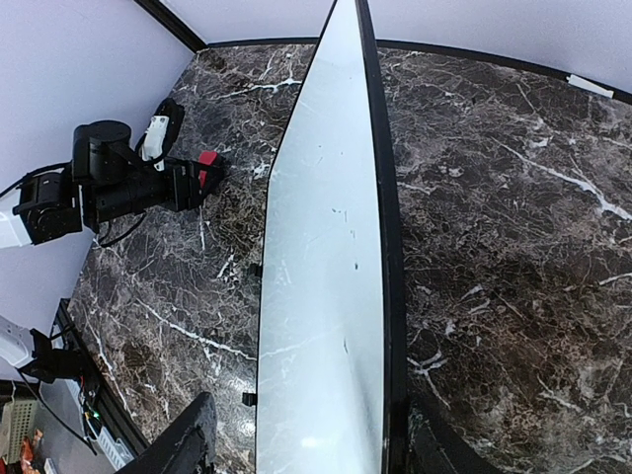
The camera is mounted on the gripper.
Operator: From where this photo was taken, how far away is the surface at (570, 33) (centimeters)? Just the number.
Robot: 25.8
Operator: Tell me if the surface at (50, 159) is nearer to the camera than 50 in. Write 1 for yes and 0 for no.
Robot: 1
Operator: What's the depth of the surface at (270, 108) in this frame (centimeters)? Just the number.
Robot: 50.5
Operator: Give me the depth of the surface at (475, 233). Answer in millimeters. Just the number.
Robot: 311
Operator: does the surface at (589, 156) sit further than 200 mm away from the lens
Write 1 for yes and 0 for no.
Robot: 1
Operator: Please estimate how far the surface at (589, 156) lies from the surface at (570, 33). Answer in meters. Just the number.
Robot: 0.150
